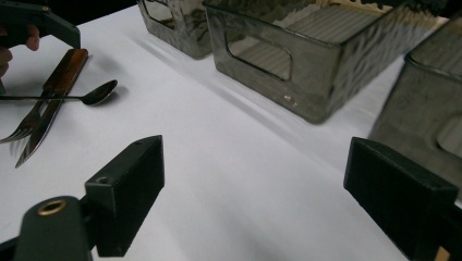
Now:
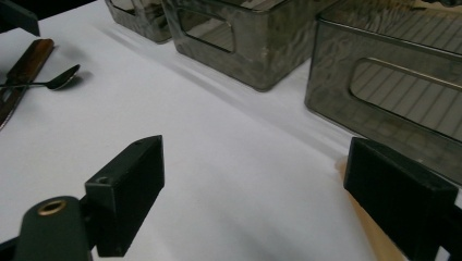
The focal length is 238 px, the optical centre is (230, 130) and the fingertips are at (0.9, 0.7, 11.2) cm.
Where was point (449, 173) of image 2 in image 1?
out of view
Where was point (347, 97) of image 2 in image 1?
[431, 148]
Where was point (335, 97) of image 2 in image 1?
[414, 145]
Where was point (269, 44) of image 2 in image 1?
[333, 77]
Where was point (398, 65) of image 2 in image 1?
out of view
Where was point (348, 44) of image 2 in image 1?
[442, 91]
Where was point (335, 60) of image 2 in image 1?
[420, 105]
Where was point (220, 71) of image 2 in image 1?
[267, 96]
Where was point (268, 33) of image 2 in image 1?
[335, 67]
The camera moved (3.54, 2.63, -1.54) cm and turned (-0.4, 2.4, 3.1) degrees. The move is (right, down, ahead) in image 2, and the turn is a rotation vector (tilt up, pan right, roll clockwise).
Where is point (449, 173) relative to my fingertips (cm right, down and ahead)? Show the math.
In image 1: out of view, so can't triangulate
Depth ~ 14.4 cm
Right of the camera = (x - centre x) * depth / focal length = (449 - 230) * 14.4 / 238 = 13.3 cm
Down from the camera = (y - centre y) * depth / focal length = (173 - 130) * 14.4 / 238 = 2.6 cm
From the fingertips = (right, down, depth) - fingertips = (13.3, 2.6, 14.4) - (0.9, 0.7, 11.2) = (12.4, 1.9, 3.2) cm
Between the fingers? no
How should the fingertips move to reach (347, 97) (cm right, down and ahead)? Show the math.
In image 1: (431, 148)
Lens distortion: small
Corrected for the turn = (431, 148) rotated by (0.4, -2.4, -3.1) degrees = (415, 135)
Shift in x = 415 - 347 = 68 px
Pixels from centre = 415 - 230 = 185 px
Depth = (focal length * move right - pixels from centre * move ahead) / shift = (238 * 3.54 - 185 * (-1.54)) / 68 = (842.52 - (-284.9)) / 68 = 1127.42 / 68 = 16.6 cm
Right of the camera = (x - centre x) * depth / focal length = (347 - 230) * 16.6 / 238 = 8.2 cm
Down from the camera = (y - centre y) * depth / focal length = (97 - 130) * 16.6 / 238 = -2.3 cm
From the fingertips = (right, down, depth) - fingertips = (8.2, -2.3, 16.6) - (0.9, 0.7, 11.2) = (7.3, -3.0, 5.4) cm
Between the fingers? no
